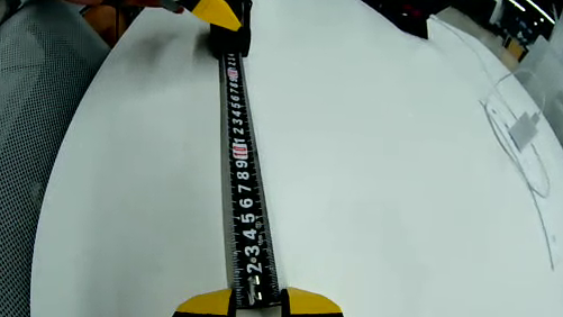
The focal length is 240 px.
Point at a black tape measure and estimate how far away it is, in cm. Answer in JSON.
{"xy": [254, 281], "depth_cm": 11.6}
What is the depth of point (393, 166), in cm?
17.5
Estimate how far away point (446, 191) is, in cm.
16.3
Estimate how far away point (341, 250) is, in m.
0.142
